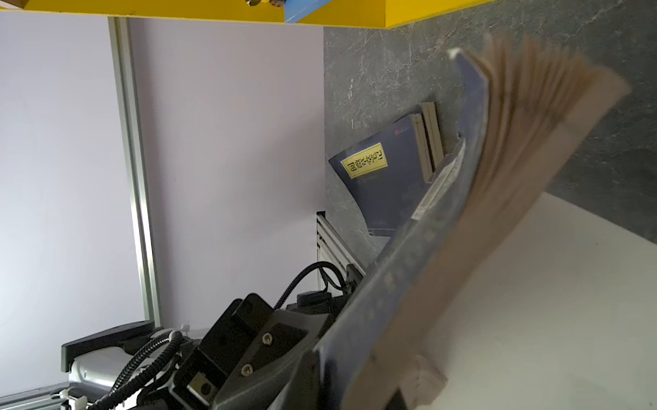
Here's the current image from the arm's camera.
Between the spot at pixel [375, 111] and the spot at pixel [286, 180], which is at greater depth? The spot at pixel [286, 180]
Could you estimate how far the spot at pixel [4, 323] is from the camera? 75.2cm
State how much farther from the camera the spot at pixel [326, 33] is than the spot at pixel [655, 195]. 49.4cm
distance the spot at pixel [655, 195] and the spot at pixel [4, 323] 100.5cm
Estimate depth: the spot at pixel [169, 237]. 80.2cm
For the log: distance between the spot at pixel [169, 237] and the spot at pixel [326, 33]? 52.0cm
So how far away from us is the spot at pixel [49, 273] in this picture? 74.9cm
